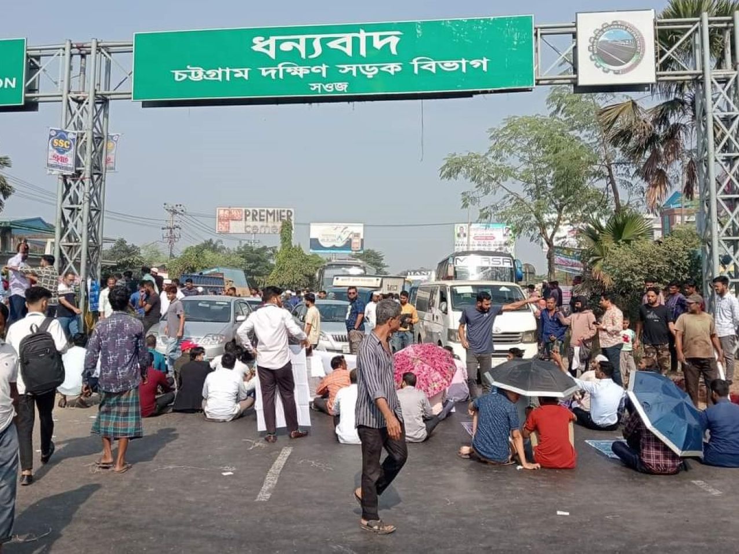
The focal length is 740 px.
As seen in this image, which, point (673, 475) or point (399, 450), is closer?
point (399, 450)

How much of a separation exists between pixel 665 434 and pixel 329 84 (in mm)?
11506

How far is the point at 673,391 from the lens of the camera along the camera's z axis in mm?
7509

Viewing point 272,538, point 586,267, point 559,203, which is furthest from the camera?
point 559,203

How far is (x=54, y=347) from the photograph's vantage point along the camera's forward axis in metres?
7.15

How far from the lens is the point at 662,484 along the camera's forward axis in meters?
7.17

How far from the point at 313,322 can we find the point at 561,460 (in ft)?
23.5

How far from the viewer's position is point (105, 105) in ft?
58.2

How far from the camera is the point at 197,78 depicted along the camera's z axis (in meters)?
16.9

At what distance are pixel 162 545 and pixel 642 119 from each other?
18.2 meters

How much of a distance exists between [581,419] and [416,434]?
8.64ft

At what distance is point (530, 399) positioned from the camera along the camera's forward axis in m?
10.3

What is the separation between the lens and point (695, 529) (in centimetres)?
574

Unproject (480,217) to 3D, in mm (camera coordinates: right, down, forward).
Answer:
(4641, -2487, 30544)

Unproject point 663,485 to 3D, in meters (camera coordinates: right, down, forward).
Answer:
(2.89, 2.04, 7.15)

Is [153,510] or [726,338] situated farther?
[726,338]

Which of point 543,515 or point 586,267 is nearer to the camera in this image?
point 543,515

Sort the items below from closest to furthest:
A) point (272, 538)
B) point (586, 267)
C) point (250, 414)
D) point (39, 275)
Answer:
point (272, 538) → point (250, 414) → point (39, 275) → point (586, 267)

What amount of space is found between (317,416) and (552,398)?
3997 millimetres

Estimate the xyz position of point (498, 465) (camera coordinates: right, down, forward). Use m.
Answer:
(1.38, 2.02, 7.85)

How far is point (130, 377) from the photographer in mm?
7342

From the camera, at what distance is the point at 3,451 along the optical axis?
496 cm

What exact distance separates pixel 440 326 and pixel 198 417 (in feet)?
22.0
